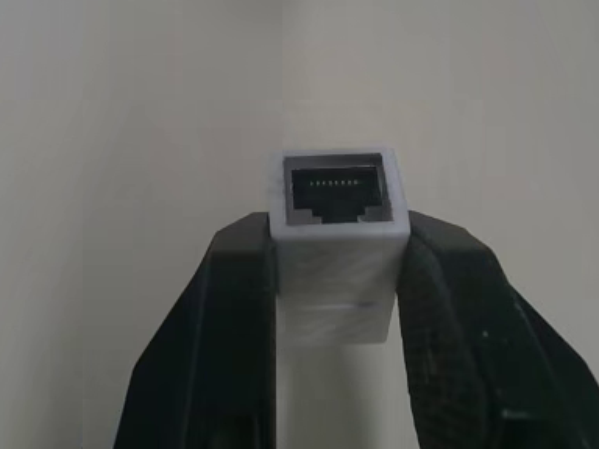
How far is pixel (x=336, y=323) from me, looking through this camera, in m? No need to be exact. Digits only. 0.10
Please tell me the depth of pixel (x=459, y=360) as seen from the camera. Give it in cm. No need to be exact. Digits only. 7
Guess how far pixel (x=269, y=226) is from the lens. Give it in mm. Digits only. 90
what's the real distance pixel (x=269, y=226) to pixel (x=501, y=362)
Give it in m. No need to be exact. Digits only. 0.04
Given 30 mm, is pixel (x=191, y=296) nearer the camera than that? no
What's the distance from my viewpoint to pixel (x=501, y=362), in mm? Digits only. 64
